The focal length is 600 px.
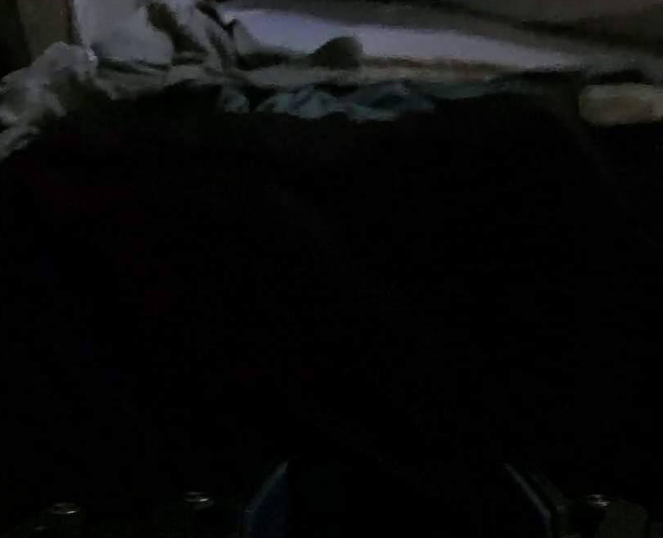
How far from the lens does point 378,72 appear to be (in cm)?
50.7

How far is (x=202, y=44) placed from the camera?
553 mm

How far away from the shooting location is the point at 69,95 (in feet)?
1.62

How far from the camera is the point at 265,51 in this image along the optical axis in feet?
1.81

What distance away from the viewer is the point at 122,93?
0.44 m

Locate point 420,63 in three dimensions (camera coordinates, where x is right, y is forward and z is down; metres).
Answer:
(0.076, 0.524, -0.185)

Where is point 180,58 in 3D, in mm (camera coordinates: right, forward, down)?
(-144, 541, -199)

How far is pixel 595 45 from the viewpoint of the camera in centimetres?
56.9

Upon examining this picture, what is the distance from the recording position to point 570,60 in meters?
0.54

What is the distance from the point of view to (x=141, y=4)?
1.20 m

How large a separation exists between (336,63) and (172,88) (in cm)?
16.0

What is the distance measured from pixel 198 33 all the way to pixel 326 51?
0.14 meters

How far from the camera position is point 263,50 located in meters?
0.55

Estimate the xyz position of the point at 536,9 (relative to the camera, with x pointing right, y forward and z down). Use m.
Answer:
(0.216, 0.602, -0.290)

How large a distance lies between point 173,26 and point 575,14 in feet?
1.36
